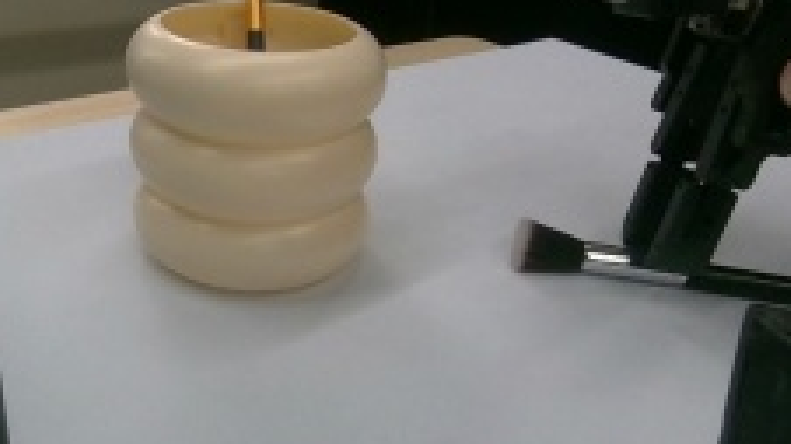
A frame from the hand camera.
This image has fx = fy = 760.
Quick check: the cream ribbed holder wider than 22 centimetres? No
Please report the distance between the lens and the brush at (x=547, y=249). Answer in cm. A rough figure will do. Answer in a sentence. Its depth is about 34 centimetres.
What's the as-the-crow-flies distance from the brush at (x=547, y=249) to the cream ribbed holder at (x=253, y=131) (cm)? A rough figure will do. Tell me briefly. 15 centimetres
